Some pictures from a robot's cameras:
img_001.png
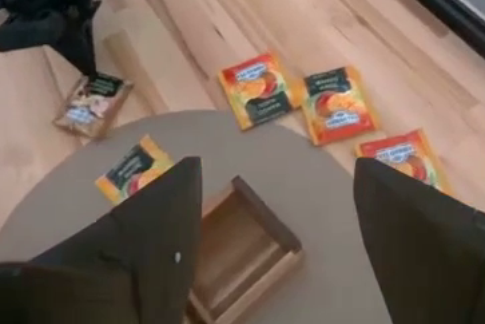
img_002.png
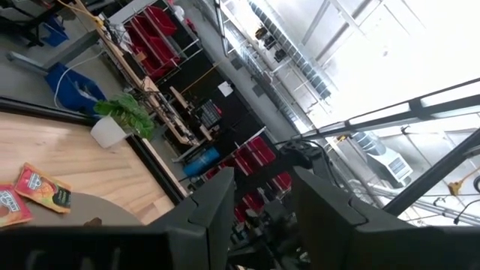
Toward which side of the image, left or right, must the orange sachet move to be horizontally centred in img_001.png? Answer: left
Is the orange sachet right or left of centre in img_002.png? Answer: left
